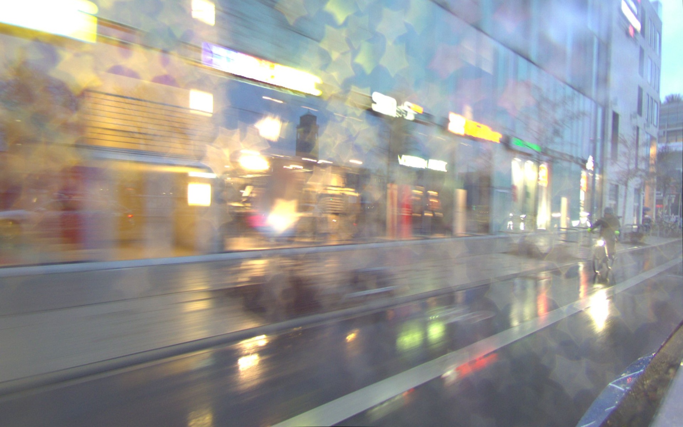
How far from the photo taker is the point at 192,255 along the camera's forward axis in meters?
8.29

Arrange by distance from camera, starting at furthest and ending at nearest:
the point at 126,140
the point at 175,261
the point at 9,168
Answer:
the point at 175,261 > the point at 126,140 > the point at 9,168

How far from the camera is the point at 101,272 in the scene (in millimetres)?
7098

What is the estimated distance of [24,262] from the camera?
6.43m

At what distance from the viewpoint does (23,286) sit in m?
6.17

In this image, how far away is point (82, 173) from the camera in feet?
22.8

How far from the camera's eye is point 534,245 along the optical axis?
40.9 ft

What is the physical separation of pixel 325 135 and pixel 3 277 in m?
7.77

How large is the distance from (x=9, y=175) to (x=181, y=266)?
340 cm

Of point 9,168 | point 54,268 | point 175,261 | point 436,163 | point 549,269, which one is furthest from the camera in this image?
point 436,163

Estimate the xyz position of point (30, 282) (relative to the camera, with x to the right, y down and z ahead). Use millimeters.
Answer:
(-5291, 1214, 6088)

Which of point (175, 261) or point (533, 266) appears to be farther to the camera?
point (533, 266)

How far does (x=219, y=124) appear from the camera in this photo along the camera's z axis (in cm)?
861

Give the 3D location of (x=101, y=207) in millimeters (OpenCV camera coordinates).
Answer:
(-4791, -37, 7184)

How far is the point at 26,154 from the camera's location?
6364mm

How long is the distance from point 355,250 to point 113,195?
256 inches

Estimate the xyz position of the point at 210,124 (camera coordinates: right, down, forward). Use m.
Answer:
(-3.02, -1.95, 8.45)

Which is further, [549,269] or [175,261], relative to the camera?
[549,269]

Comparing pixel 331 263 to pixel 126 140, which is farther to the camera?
pixel 331 263

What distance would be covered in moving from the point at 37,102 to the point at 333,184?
69.3 metres

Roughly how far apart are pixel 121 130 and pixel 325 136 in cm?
526

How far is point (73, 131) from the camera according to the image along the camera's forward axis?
22.4 ft

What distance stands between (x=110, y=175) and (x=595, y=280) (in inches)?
423
